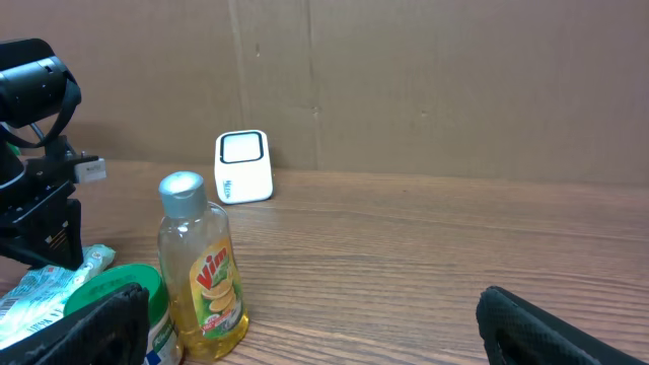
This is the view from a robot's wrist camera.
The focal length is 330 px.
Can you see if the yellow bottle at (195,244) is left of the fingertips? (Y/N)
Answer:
Y
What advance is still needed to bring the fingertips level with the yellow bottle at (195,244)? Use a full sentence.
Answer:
In the gripper's forward direction, the gap from the tips to the yellow bottle at (195,244) measures 130 mm.
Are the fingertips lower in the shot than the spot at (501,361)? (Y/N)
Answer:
N.
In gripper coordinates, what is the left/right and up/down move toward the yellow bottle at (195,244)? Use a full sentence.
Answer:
To center the yellow bottle at (195,244) on the tool axis, the gripper moves 95 mm left and 74 mm down.
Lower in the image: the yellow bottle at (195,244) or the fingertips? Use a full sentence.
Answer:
The fingertips are lower in the image.
